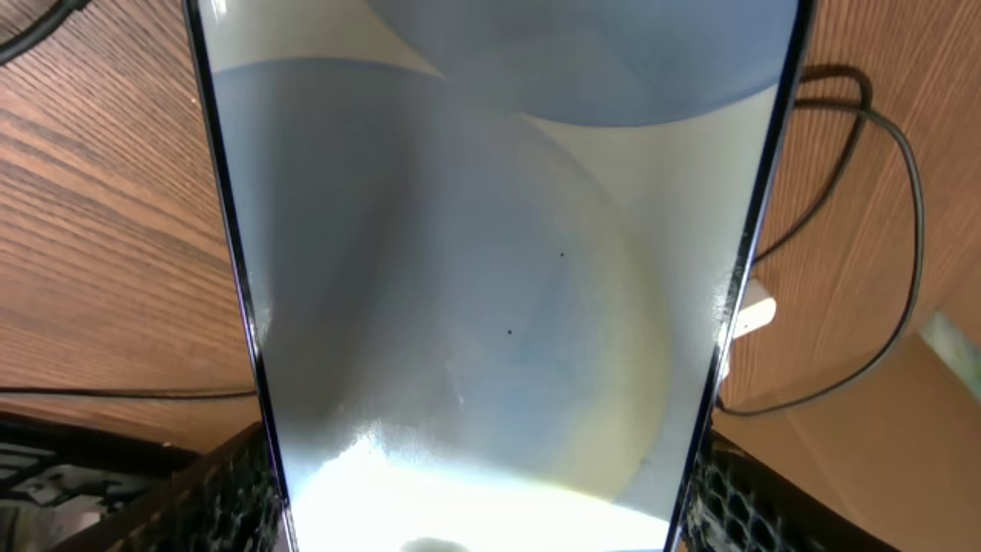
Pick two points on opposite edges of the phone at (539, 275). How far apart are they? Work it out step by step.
True span ~ 7.5 cm
Edge pixels: (235, 275), (745, 275)
Span in the image = 745 - 235 = 510 px
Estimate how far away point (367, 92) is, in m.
0.064
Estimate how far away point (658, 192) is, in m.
0.068
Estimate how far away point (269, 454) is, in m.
0.085
